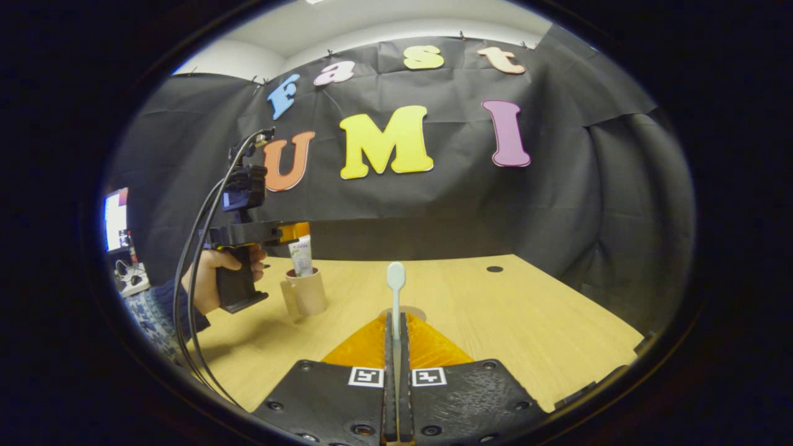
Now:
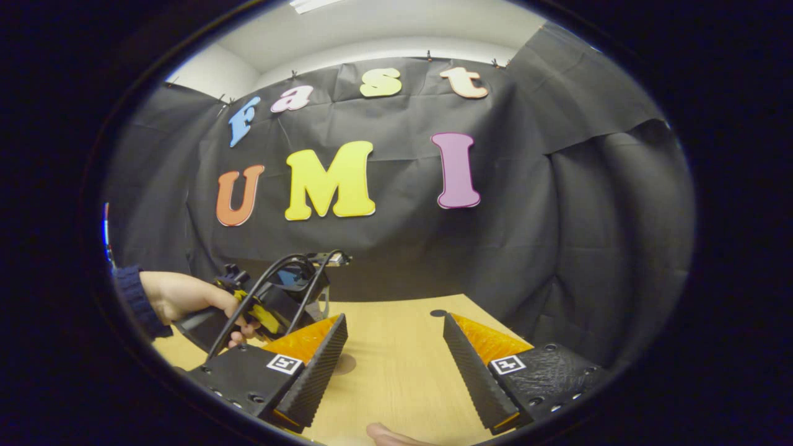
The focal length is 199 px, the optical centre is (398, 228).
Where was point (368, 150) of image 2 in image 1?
[422, 113]
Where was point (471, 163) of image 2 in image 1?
[520, 127]
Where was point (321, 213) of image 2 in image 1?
[379, 170]
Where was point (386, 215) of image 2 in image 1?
[444, 171]
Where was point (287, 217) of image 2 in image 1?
[343, 175]
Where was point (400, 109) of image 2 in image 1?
[447, 80]
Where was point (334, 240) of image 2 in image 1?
[392, 195]
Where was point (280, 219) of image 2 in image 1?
[336, 178]
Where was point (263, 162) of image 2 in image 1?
[313, 129]
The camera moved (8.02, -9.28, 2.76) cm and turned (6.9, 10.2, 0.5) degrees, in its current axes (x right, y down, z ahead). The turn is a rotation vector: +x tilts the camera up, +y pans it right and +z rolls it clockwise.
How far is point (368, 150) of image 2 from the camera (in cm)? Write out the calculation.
Match in image 1: (422, 113)
Lens distortion: too large to triangulate
Depth by eye ≈ 69.1 cm
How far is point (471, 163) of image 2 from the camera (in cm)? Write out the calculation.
Match in image 1: (520, 127)
Lens distortion: too large to triangulate
Depth by eye ≈ 64.0 cm
